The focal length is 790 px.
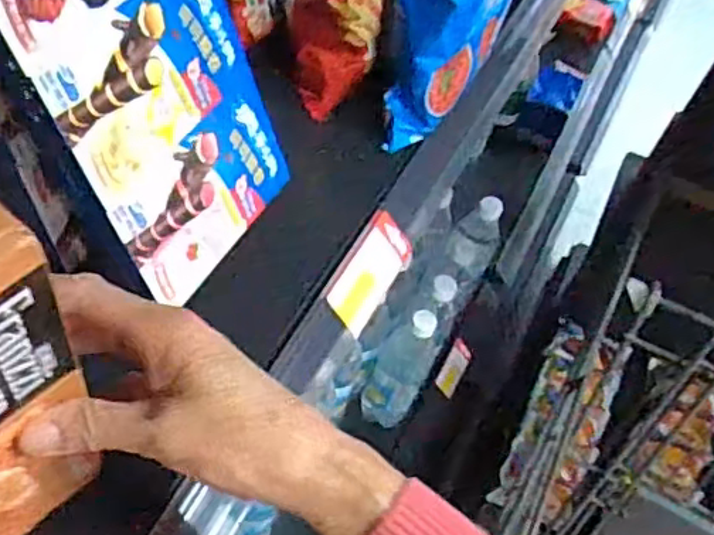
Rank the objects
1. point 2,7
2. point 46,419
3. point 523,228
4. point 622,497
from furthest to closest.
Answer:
point 523,228 → point 622,497 → point 2,7 → point 46,419

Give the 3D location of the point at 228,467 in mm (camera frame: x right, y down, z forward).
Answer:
(-52, 79, 305)

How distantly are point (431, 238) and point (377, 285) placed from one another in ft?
1.56

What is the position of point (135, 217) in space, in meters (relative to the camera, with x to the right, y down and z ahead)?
(-0.125, -0.028, 0.427)

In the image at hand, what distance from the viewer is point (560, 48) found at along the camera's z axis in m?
1.56

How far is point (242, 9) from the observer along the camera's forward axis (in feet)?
1.92

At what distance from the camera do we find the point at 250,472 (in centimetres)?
30.6

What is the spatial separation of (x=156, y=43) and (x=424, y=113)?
223 millimetres

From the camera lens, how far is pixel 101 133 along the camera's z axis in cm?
39.8

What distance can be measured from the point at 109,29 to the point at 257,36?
8.84 inches

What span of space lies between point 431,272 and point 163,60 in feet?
2.06

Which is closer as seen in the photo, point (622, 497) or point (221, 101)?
point (221, 101)

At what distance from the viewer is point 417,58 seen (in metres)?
0.56

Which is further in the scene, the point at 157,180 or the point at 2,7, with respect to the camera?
the point at 157,180

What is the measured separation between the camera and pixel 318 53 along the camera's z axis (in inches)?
22.87

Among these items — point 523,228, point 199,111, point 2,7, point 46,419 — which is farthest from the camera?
point 523,228

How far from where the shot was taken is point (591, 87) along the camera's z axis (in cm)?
162.4

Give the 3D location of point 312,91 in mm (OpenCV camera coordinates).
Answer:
(-37, -133, 600)

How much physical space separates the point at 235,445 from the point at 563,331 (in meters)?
0.96

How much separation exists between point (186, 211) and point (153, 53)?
0.09 meters

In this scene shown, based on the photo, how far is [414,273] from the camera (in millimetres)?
991

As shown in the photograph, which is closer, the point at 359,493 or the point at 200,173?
the point at 359,493

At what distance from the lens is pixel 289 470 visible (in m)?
0.31
